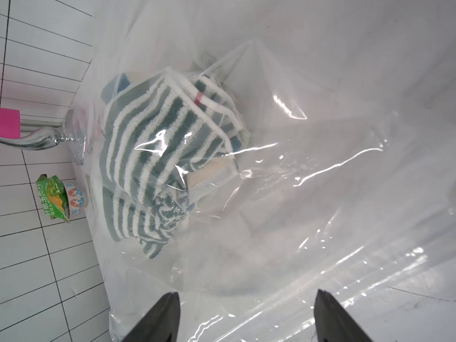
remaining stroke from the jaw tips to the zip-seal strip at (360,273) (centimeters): 9.5
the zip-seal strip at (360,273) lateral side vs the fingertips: right
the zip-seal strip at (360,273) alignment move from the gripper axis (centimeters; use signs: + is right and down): (11.7, 8.6)
